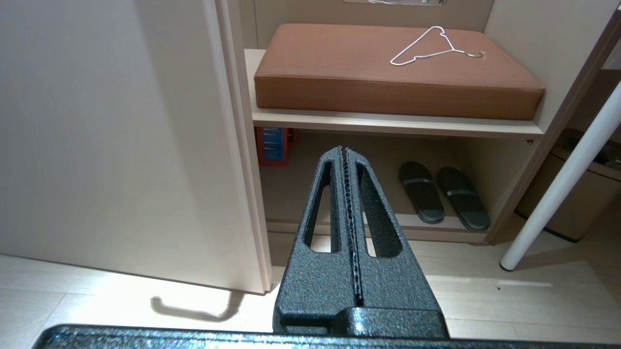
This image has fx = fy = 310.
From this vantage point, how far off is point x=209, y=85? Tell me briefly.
I'd estimate 477 millimeters.
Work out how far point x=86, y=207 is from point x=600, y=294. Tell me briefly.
1354 millimeters
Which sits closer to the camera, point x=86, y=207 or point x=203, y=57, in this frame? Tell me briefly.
Closer: point x=203, y=57
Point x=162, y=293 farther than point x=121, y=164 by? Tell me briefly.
Something like 245 millimeters.
